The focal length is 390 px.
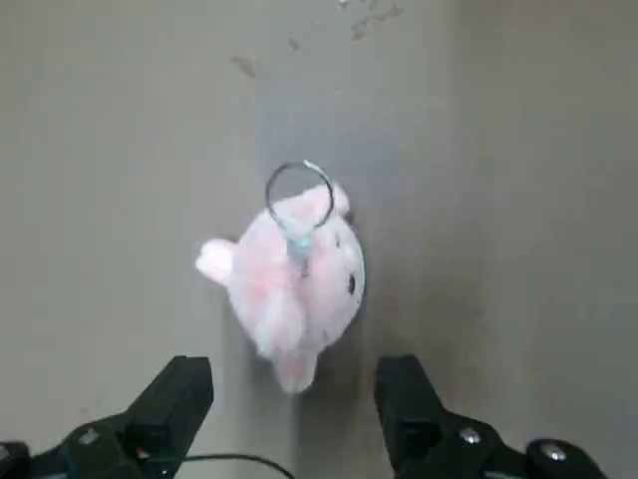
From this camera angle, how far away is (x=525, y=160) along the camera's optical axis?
246 mm

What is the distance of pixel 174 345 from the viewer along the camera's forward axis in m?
0.249

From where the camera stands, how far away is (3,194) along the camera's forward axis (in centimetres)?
25.8

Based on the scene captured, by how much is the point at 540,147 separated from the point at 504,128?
0.085 ft

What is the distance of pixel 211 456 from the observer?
24.4cm

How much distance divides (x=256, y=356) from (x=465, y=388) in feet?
0.436

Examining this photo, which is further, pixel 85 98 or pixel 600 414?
pixel 85 98

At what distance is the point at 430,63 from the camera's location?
251 mm

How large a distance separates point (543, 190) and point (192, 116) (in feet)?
0.766

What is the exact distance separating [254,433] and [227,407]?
0.078 feet

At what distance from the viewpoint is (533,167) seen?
0.245 meters

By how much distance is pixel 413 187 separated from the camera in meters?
0.248

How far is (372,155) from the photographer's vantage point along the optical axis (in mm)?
250

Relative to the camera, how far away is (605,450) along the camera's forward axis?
0.774 feet

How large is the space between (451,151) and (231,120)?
0.145 m

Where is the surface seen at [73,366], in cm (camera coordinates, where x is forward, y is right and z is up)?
(25.0, -16.3, -8.1)

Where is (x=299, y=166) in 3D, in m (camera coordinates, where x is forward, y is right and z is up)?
(0.251, -0.015, 0.050)

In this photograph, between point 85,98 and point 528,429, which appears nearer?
point 528,429

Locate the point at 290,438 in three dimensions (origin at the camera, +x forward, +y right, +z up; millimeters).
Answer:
(243, -20, -124)

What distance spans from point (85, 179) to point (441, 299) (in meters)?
0.247
